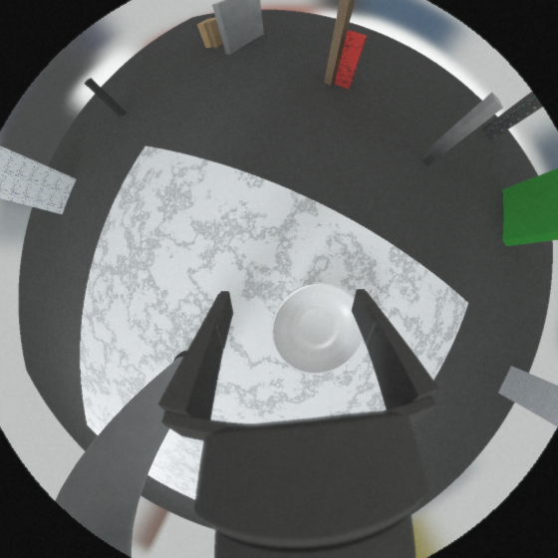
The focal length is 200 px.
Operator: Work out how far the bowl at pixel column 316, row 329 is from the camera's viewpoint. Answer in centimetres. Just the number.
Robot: 39
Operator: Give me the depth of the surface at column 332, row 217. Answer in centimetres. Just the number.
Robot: 39
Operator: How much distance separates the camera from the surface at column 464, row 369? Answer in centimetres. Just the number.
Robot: 105
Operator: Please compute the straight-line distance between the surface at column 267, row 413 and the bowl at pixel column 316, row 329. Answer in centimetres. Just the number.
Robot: 25
